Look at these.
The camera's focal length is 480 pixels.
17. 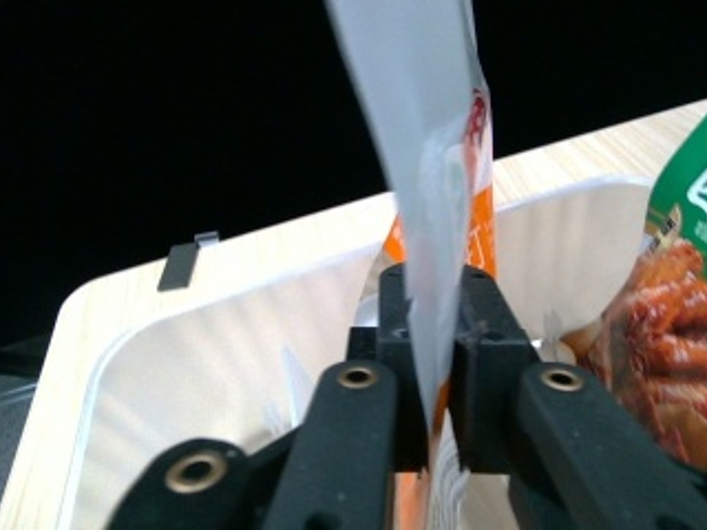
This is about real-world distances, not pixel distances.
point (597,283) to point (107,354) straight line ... 22.3 cm
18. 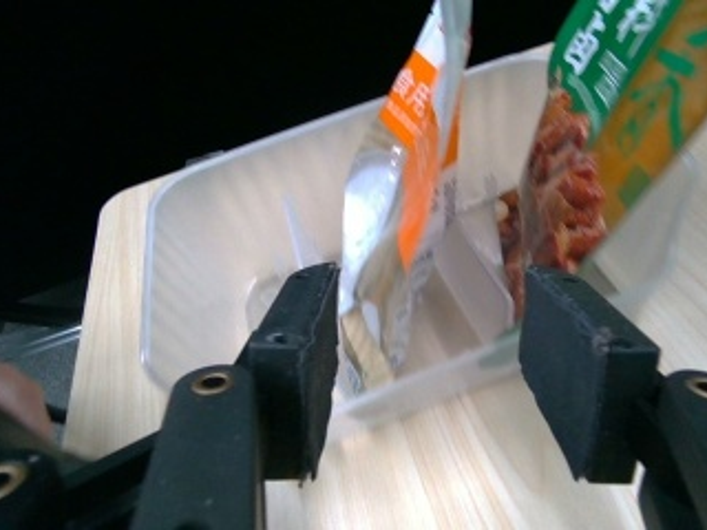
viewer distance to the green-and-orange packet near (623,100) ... 17.3 cm
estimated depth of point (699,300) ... 24.5 cm
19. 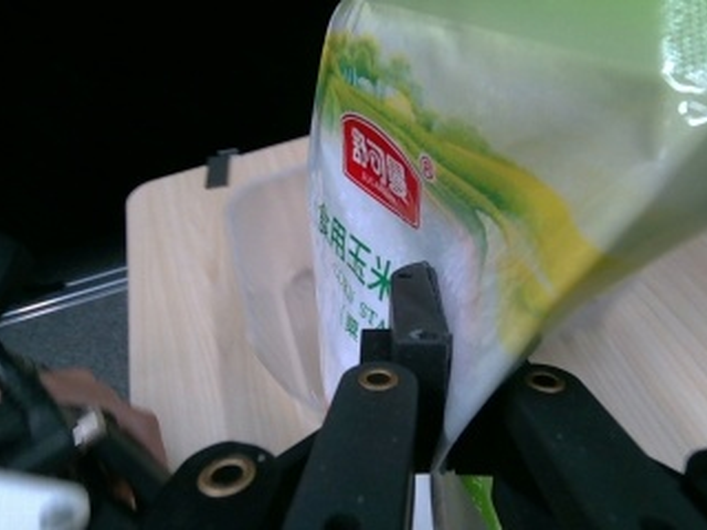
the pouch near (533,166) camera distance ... 7.2 cm
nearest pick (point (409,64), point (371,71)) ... point (409,64)
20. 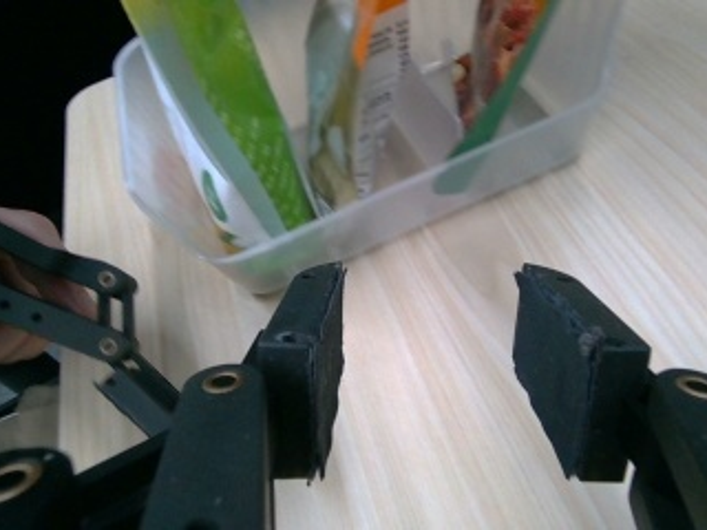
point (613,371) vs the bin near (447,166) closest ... point (613,371)
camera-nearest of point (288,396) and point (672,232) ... point (288,396)
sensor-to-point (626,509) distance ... 17.8 cm
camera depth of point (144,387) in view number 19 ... 33.5 cm
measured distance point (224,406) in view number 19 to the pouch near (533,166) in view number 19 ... 29.2 cm
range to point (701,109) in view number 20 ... 26.8 cm
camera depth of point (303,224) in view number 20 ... 24.2 cm
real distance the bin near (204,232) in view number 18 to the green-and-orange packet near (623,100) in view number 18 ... 22.1 cm
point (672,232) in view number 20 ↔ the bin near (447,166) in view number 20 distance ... 12.2 cm
